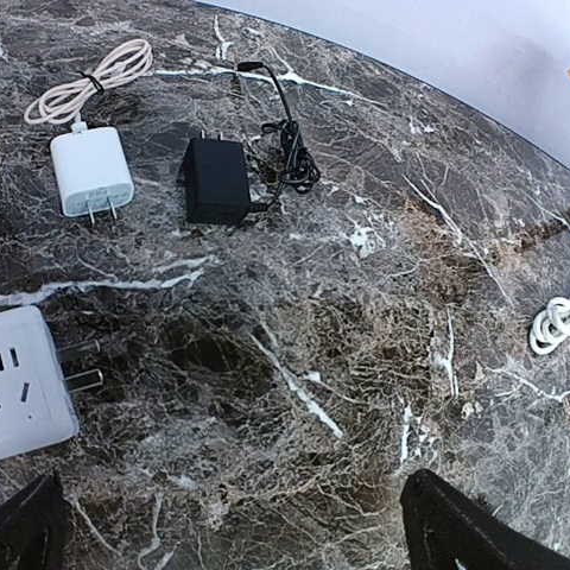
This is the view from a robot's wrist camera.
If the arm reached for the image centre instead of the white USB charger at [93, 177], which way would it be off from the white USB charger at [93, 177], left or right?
Right
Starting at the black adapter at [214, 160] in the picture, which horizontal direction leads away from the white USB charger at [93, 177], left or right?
Right
